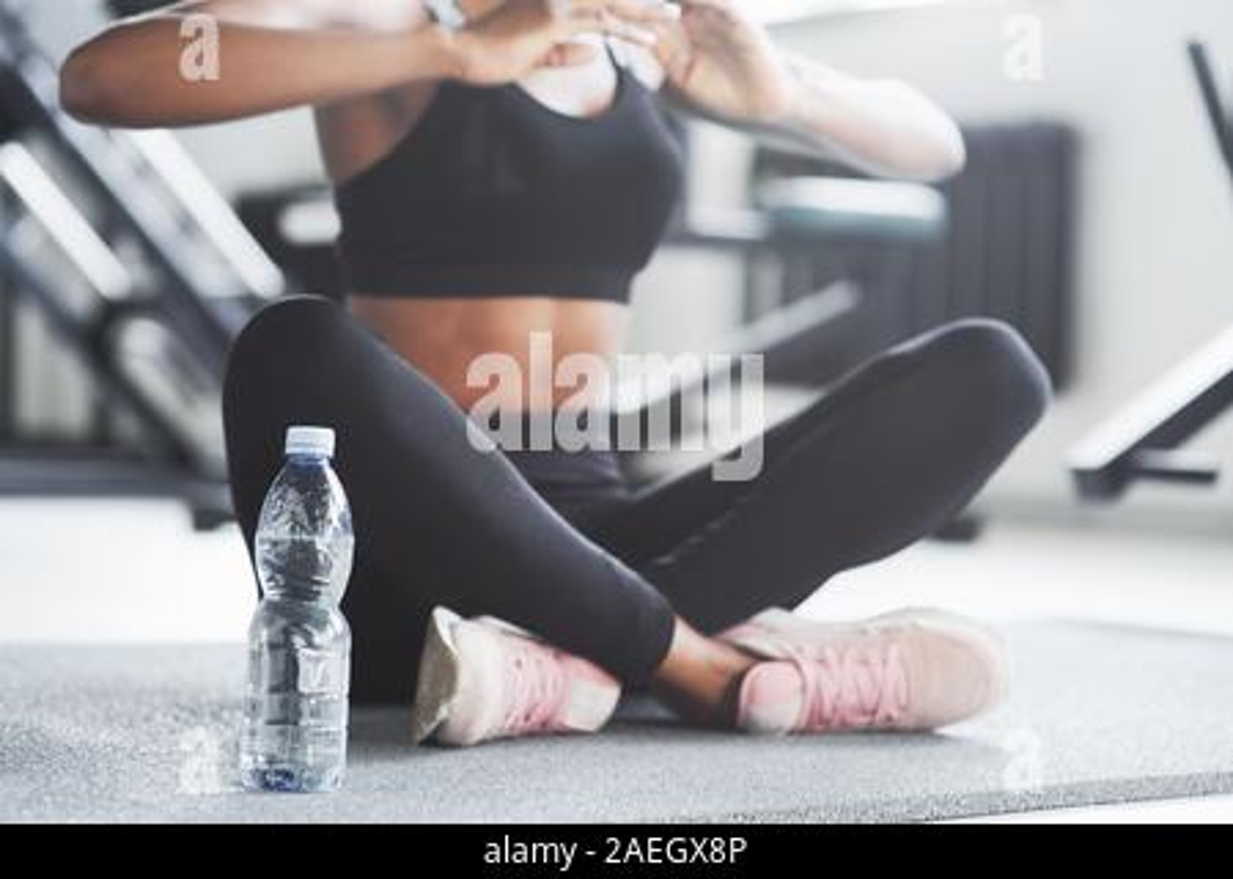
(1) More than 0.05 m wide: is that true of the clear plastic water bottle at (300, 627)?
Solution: yes
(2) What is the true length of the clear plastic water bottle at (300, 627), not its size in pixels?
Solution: Around 0.25 m long.
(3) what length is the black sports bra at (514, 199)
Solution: Around 0.26 m, longest side.
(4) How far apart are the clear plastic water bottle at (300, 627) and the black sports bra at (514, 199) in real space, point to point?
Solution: Roughly 0.41 m.
